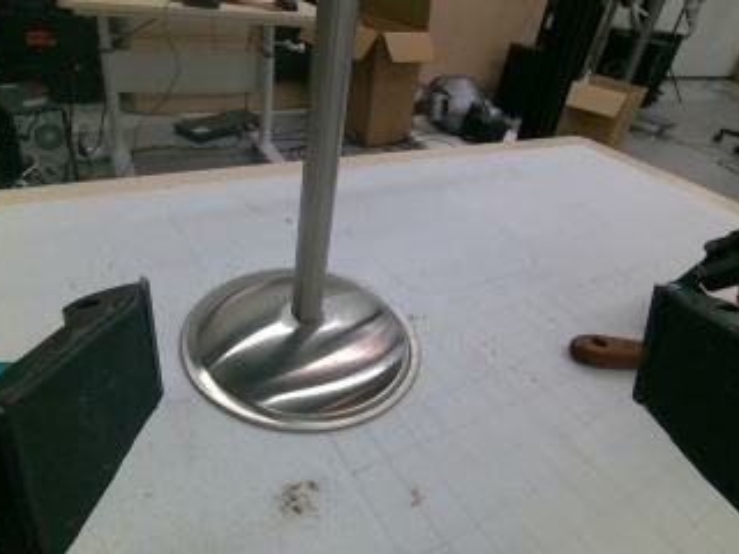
What's the extra depth of point (x=54, y=199) beyond the metal stand seen at (x=301, y=352) (cm)? Roughly is fine. Just the number.
12
I'd like the distance from the camera to point (x=88, y=241). [cm] Roughly is fine. Just the number.
38
Quick one: depth of point (x=195, y=439) (cm)? Roughly is fine. Just the number.
25
please estimate depth for point (x=543, y=432)
[cm] Roughly is fine. Just the number.
29
